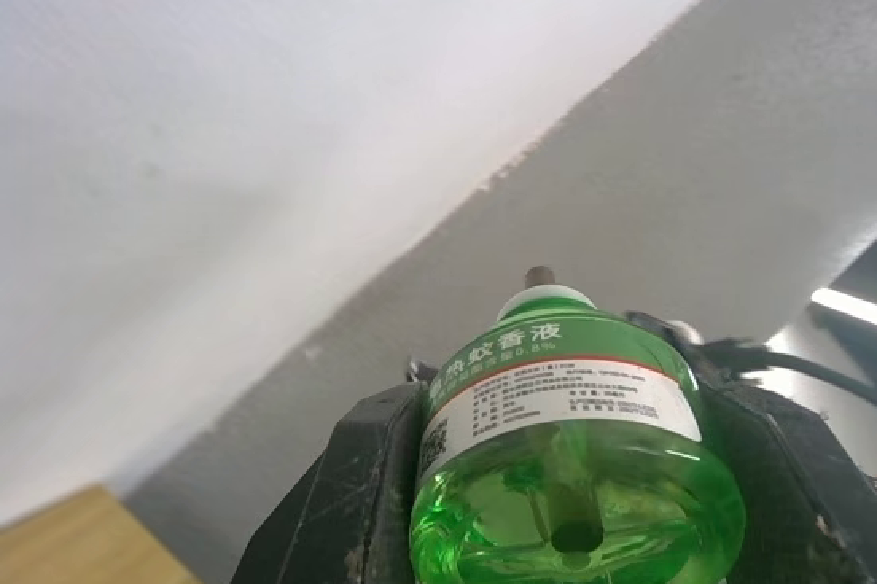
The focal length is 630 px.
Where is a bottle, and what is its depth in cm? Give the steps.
Pixel: (565, 474)
Edge pixels: (420, 446), (737, 487)
Size in the image = sqrt((737 - 420)**2 + (487 - 446)**2) = 320 px
Actual size ~ 3.9 cm
Distance = focal length * actual size / size in the image = 630 * 3.9 / 320 = 7.7 cm
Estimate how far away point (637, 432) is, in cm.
7.0
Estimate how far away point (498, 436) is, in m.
0.07
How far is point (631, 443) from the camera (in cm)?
7.0
